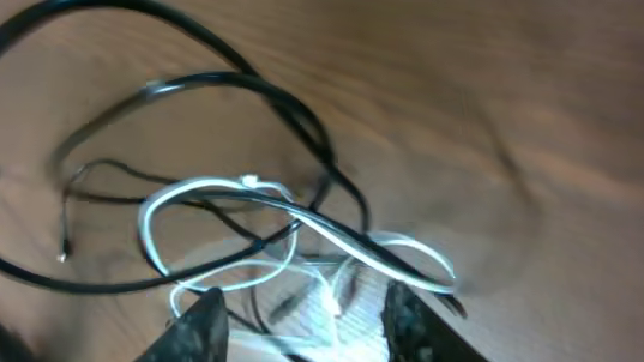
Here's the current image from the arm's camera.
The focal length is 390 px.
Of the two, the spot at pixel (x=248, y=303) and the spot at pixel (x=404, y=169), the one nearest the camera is the spot at pixel (x=404, y=169).
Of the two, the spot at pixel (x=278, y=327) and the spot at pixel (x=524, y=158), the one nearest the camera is the spot at pixel (x=524, y=158).
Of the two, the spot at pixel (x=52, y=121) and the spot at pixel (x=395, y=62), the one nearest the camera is the spot at pixel (x=395, y=62).
